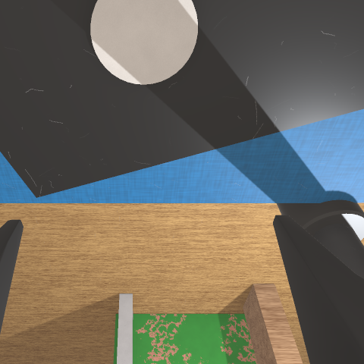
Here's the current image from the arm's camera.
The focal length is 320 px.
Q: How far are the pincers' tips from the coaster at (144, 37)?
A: 200 millimeters
